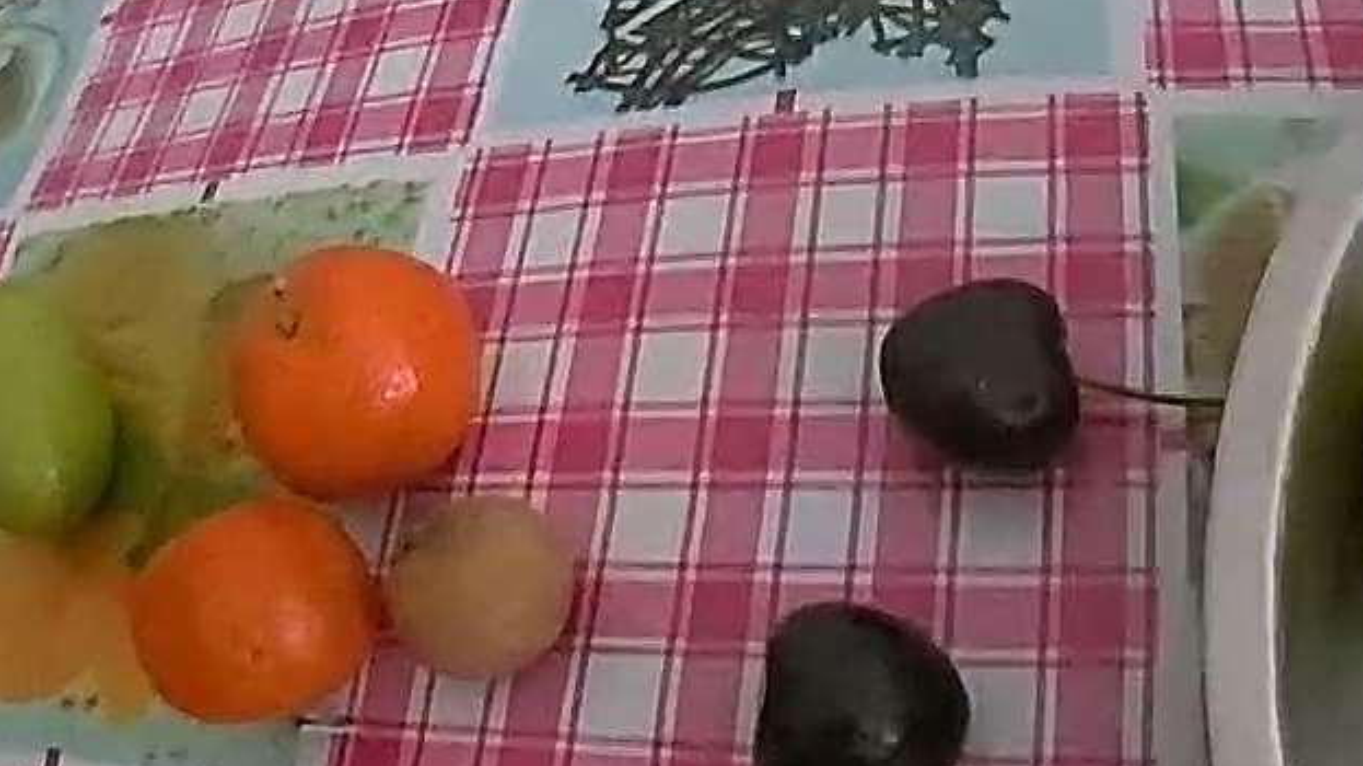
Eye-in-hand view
Would denying that the brown fruit at x=478, y=585 is to the right of the dark cherry at x=865, y=705 be a mistake? Format: JSON
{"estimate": "no"}
If objects are stored in an array ordered by image column, with index 0 at the left, which gets index 0: the brown fruit at x=478, y=585 or the dark cherry at x=865, y=705? Format: JSON
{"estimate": "the brown fruit"}
